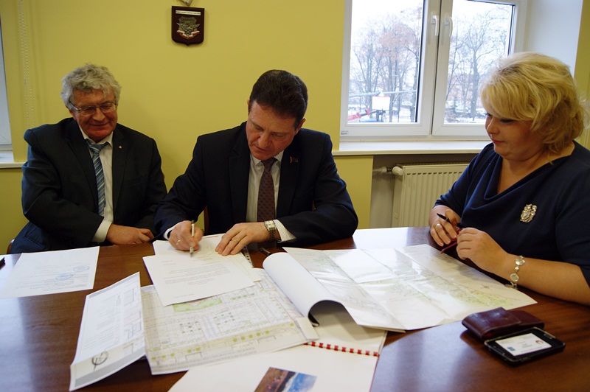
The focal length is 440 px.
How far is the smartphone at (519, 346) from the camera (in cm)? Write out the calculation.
Edges: (484, 343), (565, 345)
Actual size across the view ≈ 14.6 cm
Size in pixels = sqrt((565 - 484)^2 + (345 - 343)^2) = 81 px
Distance = focal length * actual size / size in pixels = 440 * 14.6 / 81 = 79.3 cm
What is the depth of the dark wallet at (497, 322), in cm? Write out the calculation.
Edges: (469, 331), (536, 317)
Actual size across the view ≈ 13.5 cm
Size in pixels = sqrt((536 - 469)^2 + (331 - 317)^2) = 68 px
Distance = focal length * actual size / size in pixels = 440 * 13.5 / 68 = 87.4 cm
